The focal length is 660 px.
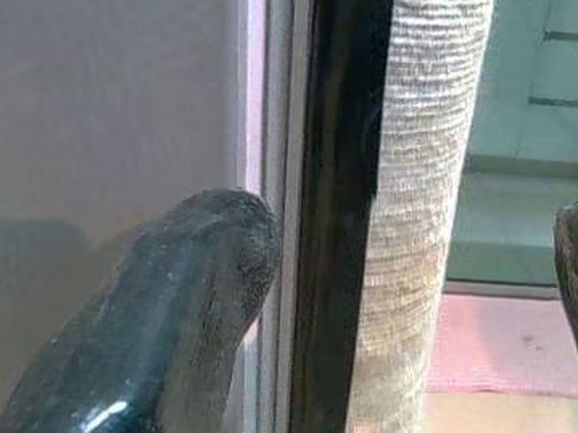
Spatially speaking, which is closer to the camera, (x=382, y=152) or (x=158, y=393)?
(x=158, y=393)

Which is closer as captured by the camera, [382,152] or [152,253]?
[152,253]

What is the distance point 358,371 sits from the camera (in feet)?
0.449

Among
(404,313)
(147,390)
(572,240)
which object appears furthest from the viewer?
(404,313)

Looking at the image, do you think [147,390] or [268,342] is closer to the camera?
[147,390]

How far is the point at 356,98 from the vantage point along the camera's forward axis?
9.9cm

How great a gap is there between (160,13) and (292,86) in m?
0.024

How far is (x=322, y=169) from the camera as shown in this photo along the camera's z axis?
10.8 cm

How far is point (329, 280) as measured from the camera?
0.402 ft

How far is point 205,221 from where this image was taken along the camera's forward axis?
0.285 ft

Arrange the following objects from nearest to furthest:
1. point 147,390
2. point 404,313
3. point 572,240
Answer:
point 147,390 → point 572,240 → point 404,313

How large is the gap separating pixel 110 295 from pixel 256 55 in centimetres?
4.4

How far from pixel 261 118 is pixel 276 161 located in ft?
0.034

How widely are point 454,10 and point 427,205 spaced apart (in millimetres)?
37

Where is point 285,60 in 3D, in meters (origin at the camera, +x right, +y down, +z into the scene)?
(0.000, -0.024, 0.098)

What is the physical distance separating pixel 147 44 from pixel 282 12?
24 millimetres

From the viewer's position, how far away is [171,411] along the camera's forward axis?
0.066m

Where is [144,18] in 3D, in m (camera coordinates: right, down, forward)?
(-0.023, -0.031, 0.102)

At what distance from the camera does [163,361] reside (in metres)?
0.064

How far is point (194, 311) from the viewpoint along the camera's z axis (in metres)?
0.071

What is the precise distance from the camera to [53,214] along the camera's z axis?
4.82 inches

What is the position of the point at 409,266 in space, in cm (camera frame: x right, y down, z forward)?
(2.3, 1.0, 12.5)
